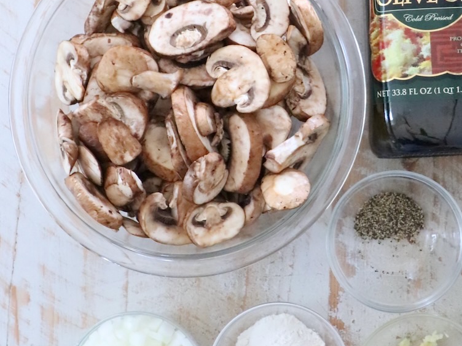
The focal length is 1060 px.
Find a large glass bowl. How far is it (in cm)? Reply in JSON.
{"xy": [69, 21], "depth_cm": 68.1}
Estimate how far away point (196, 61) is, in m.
0.632
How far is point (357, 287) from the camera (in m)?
0.714
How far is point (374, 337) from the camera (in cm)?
71.2
